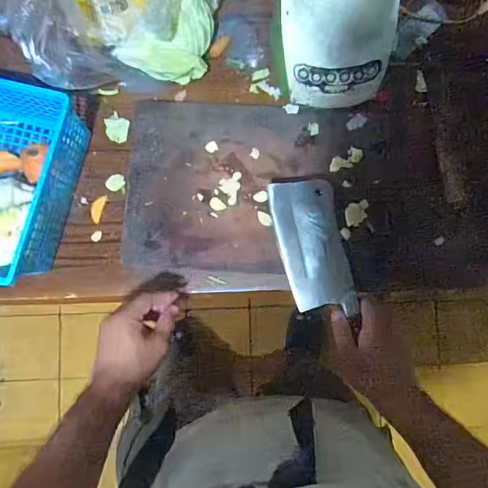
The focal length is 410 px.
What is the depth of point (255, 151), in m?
0.59
